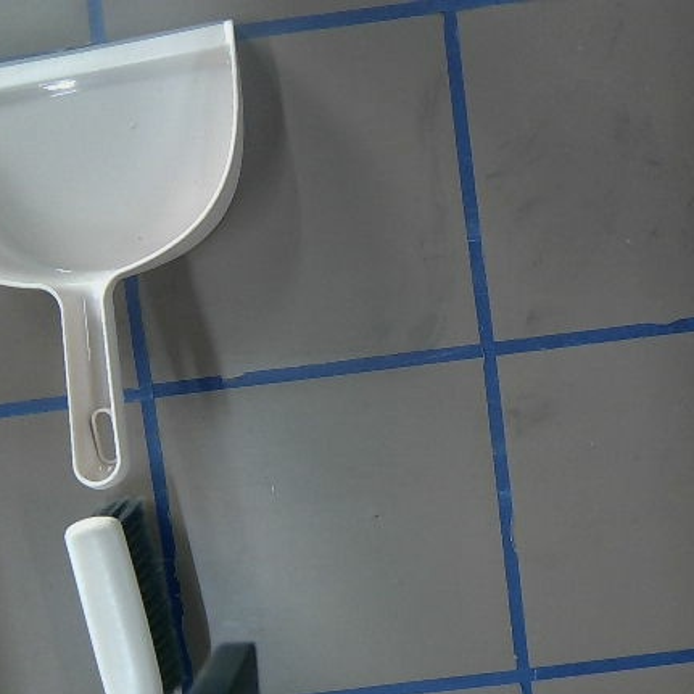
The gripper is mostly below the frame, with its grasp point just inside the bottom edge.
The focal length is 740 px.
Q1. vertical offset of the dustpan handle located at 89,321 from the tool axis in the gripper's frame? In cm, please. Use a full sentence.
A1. The up/down move of the end effector in its own frame that lines it up with the dustpan handle located at 89,321 is 7.0 centimeters up.

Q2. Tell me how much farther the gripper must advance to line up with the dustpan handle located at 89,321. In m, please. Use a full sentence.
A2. Depth-wise, along the approach, the dustpan handle located at 89,321 lies in front of the fingers by 0.320 meters.

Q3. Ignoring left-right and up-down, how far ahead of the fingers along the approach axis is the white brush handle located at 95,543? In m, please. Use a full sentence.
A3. The axial distance from the jaws to the white brush handle located at 95,543 is 0.315 meters.

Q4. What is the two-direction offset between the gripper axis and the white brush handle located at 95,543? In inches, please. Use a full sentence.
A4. In the end effector's frame, pointing the fingers straight at the white brush handle located at 95,543 calls for a shift of 8.9 inches left and 2.9 inches down.

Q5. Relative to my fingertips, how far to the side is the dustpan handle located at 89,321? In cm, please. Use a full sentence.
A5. The horizontal offset in the image from the tool tip to the dustpan handle located at 89,321 is 22.7 centimeters left.

